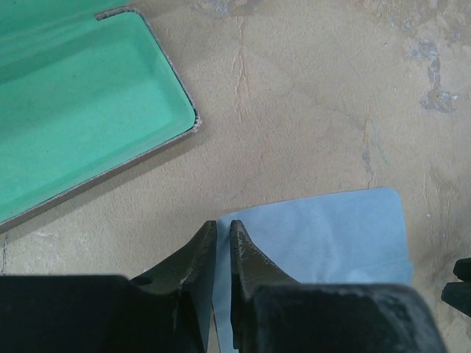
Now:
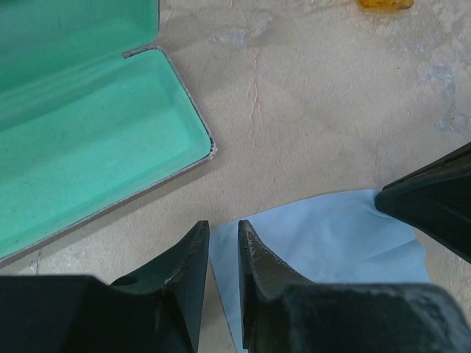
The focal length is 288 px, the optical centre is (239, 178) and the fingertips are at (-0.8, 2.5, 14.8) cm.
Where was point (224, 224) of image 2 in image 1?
[210, 202]
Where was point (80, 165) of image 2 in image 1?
[50, 139]
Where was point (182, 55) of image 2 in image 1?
[162, 22]
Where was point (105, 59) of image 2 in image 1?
[75, 20]
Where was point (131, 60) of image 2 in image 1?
[105, 23]
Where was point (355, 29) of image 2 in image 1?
[343, 1]
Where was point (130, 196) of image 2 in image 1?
[108, 171]
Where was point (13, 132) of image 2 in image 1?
out of view
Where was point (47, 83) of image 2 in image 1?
[6, 43]
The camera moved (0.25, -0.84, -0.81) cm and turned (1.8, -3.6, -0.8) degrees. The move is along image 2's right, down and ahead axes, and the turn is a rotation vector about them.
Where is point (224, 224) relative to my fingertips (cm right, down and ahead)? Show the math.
In image 1: (210, 202)
Lens distortion: small, but the parallax is too slight for a reliable depth
Depth by eye ≈ 16.3 cm
Right of the camera = (x - centre x) × depth / focal length = (224 - 239) × 16.3 / 288 = -0.8 cm
Down from the camera = (y - centre y) × depth / focal length = (224 - 178) × 16.3 / 288 = 2.6 cm
From the fingertips = (right, down, depth) - fingertips = (-0.8, 2.6, 16.3) - (-0.8, 2.5, 14.8) = (0.0, 0.1, 1.5) cm
Between the fingers? maybe
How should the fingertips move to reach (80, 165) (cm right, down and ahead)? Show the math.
In image 1: (50, 139)
Lens distortion: small
Corrected for the turn = (50, 139) rotated by (-1.8, 3.6, 0.8) degrees = (76, 147)
Disparity in y = 147 - 165 = -18 px
Pixels from centre = 147 - 178 = -31 px
Depth = (focal length × move down - pixels from centre × move ahead) / disparity = (288 × (-0.84) - (-31) × (-0.81)) / (-18) = (-241.92 - 25.11) / (-18) = -267.03 / (-18) = 14.8 cm
Right of the camera = (x - centre x) × depth / focal length = (80 - 239) × 14.8 / 288 = -8.2 cm
Down from the camera = (y - centre y) × depth / focal length = (165 - 178) × 14.8 / 288 = -0.7 cm
From the fingertips = (right, down, depth) - fingertips = (-8.2, -0.7, 14.8) - (-0.8, 2.5, 14.8) = (-7.4, -3.2, 0.0) cm
Between the fingers? no
